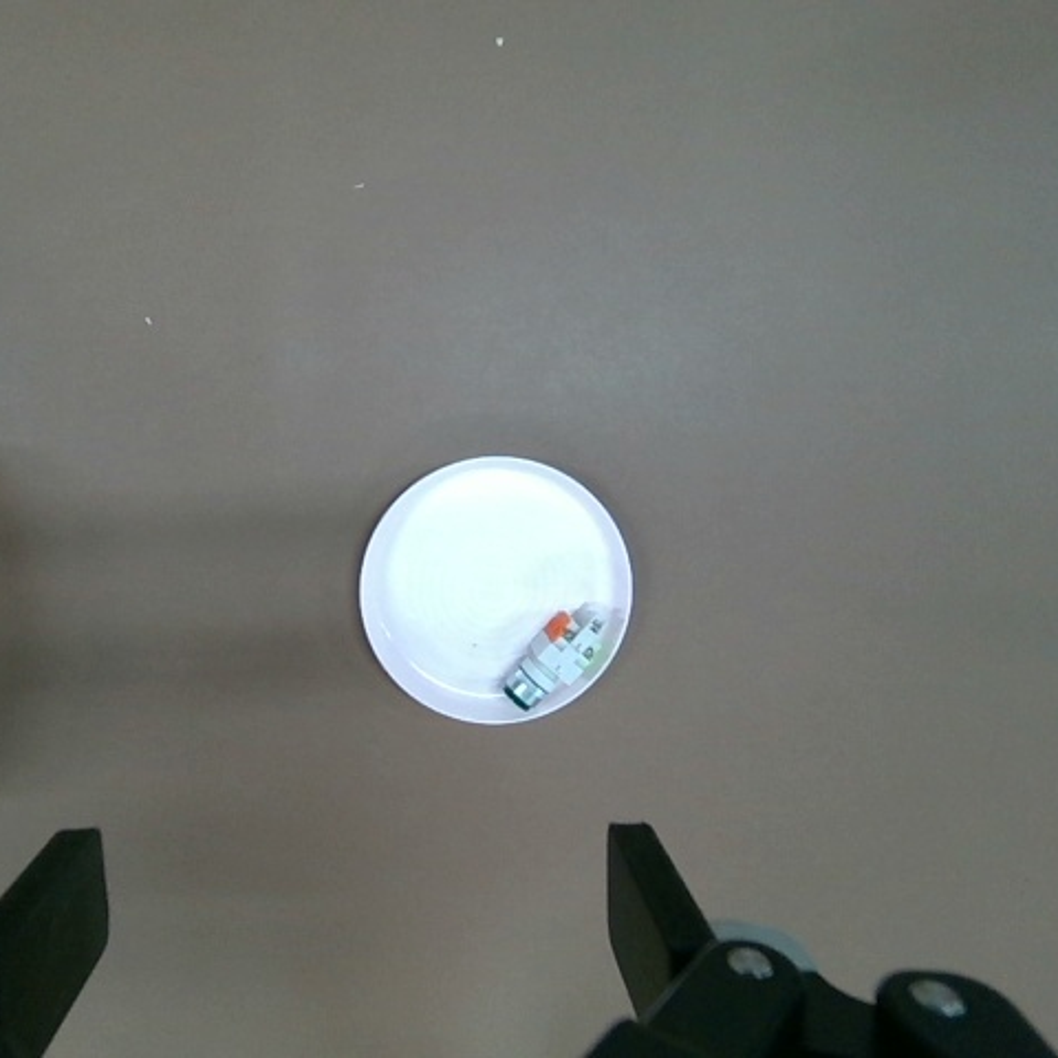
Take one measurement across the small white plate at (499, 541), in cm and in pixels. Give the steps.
Physical size ≈ 18.4 cm
Edge pixels: (437, 708), (556, 469)
Size in the image = √((556 - 437)² + (708 - 469)²) = 267 px
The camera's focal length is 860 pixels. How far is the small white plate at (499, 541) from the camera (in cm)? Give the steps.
Distance from the camera = focal length · physical size / size in the image = 860 · 18.4 / 267 = 59.3 cm
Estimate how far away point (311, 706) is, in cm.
60.7
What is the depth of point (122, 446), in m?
0.58
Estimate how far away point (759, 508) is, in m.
0.59
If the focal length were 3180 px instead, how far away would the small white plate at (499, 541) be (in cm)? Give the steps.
Distance from the camera = focal length · physical size / size in the image = 3180 · 18.4 / 267 = 219.1 cm
